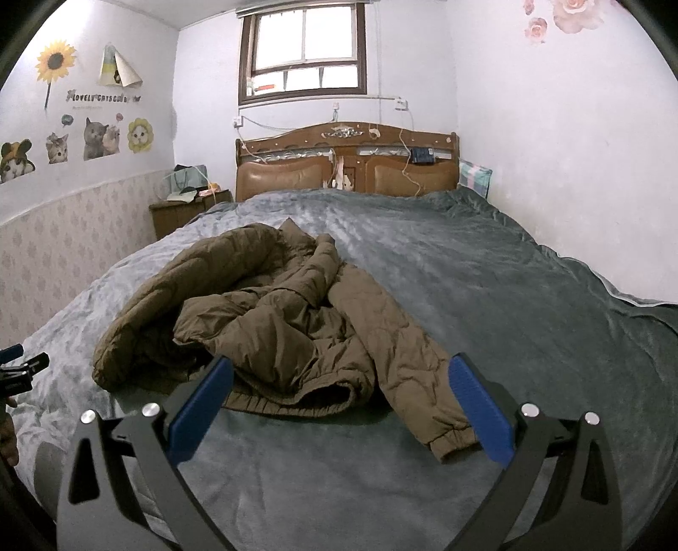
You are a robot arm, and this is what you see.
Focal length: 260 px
What depth does the camera see the brown quilted puffer jacket @ [271, 321] at in centimetres? Reply in plain English. Answer: Measured from the camera, the brown quilted puffer jacket @ [271, 321] is 35.0 cm away.
I need to know which is nearer the camera, the spot at [324, 183] or the spot at [213, 315]. Reply in plain English. Answer: Of the two, the spot at [324, 183] and the spot at [213, 315], the one nearest the camera is the spot at [213, 315].
Tell me if the spot at [226, 198] is farther away than the spot at [398, 208]. Write 1 for yes and 0 for no. Answer: 1
Between the spot at [213, 315] and the brown quilted puffer jacket @ [271, 321], what's the distance in centimetres? Reply in plain English. Answer: The estimated distance from the brown quilted puffer jacket @ [271, 321] to the spot at [213, 315] is 9.4 cm.
